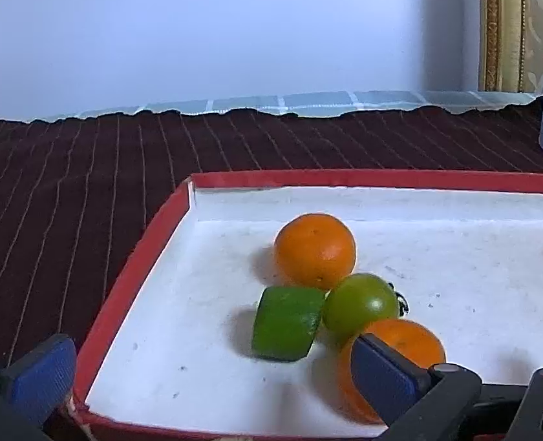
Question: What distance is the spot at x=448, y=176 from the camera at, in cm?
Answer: 30.4 centimetres or so.

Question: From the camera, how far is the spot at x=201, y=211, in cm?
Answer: 31.6 centimetres.

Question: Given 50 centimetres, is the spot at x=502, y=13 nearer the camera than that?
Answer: No.

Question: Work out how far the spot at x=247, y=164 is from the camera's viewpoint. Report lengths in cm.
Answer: The camera is 41.7 centimetres from the spot at x=247, y=164.

